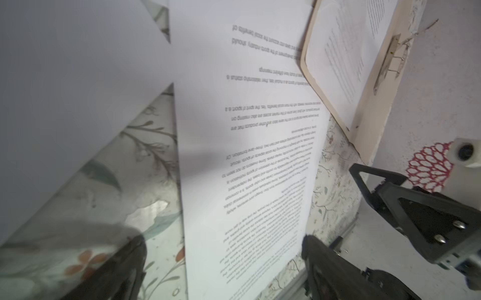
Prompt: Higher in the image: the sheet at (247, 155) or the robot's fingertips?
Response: The sheet at (247, 155).

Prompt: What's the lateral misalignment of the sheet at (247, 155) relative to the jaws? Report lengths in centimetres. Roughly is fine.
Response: 2 centimetres to the right.

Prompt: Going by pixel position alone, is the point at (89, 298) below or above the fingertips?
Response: Below.

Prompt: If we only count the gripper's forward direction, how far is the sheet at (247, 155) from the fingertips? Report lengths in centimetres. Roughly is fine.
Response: 6 centimetres.

